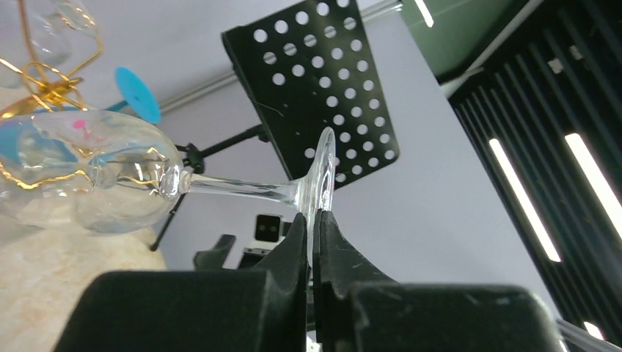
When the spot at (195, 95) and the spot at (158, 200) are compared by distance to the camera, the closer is the spot at (158, 200).
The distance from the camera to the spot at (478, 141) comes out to 3.02 m.
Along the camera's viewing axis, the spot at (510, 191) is 2.87 m out.
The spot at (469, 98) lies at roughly 2.91 m from the camera.
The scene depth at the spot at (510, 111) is 2.45 m.
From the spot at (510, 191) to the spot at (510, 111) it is 0.81 m.
